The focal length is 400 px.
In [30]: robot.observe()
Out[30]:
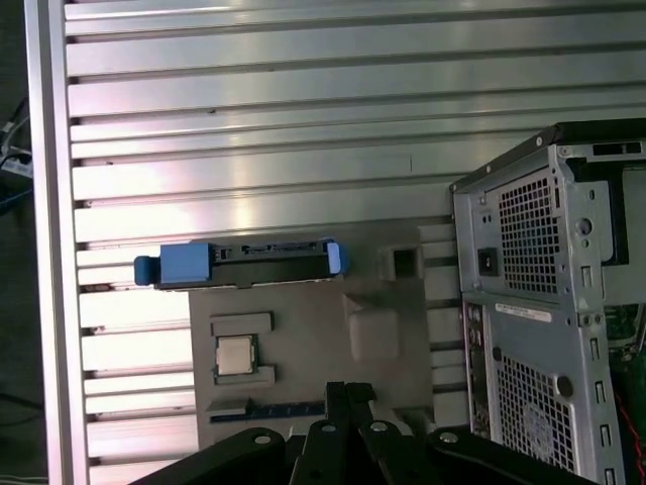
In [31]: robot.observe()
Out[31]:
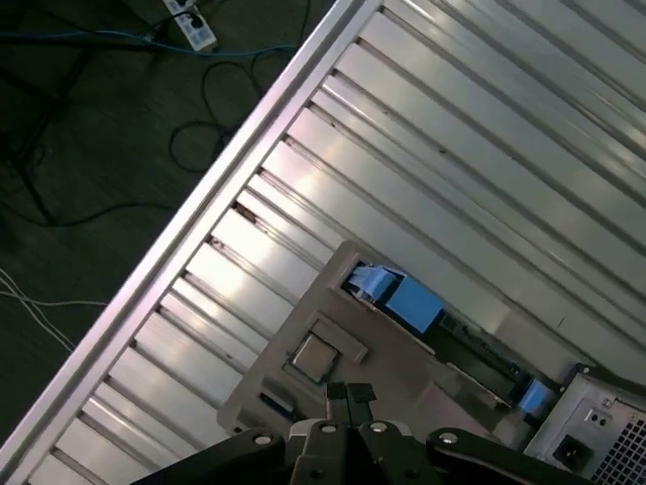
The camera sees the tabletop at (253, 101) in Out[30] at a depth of 38.4 cm.
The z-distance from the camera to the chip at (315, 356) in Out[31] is 35.8 cm.
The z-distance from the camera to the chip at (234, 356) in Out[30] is 35.6 cm.
